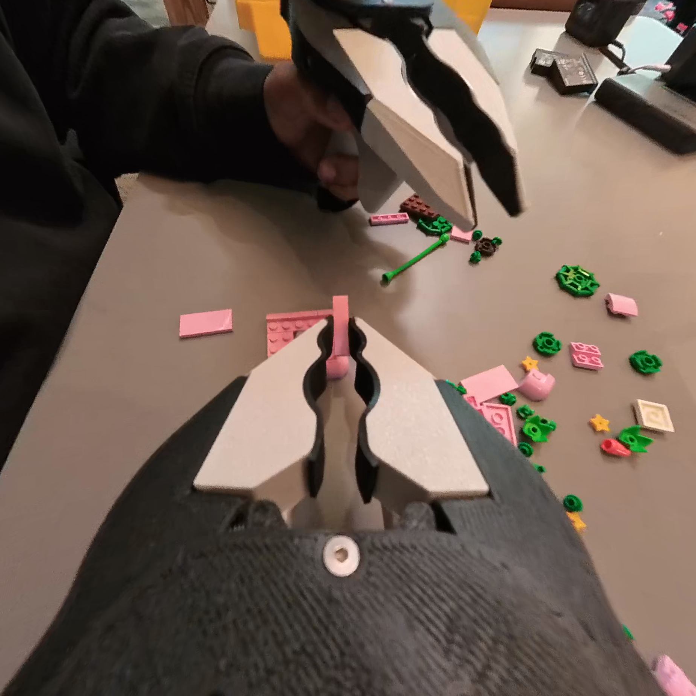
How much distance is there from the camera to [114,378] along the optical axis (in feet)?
0.56

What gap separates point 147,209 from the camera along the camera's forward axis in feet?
0.79

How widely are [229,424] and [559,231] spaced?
0.30 m

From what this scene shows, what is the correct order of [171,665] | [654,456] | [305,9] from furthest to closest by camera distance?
[654,456] → [305,9] → [171,665]

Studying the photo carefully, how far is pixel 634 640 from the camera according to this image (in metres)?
0.13

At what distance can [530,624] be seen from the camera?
0.143 feet

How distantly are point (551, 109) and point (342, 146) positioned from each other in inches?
13.12

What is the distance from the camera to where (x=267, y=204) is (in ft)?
0.83

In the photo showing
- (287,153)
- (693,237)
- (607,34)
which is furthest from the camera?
(607,34)

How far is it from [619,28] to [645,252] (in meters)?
0.47

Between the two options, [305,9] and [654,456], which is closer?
[305,9]

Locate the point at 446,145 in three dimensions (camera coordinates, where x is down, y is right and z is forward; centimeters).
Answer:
(-8.1, 3.9, 12.1)

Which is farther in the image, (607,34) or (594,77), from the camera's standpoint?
(607,34)

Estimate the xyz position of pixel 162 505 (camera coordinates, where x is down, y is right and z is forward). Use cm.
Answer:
(3.1, -3.7, 6.0)

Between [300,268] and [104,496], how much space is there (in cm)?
17.3

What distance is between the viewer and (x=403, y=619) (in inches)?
1.72

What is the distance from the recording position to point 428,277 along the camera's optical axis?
0.23m

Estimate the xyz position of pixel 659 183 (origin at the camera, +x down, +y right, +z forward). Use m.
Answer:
(-0.163, 0.305, 0.303)

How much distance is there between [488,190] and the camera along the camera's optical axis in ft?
0.92

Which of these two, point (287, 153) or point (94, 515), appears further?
point (287, 153)

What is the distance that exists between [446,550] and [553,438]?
0.520ft

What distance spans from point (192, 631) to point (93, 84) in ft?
1.19

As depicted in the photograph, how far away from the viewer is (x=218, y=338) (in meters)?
0.19
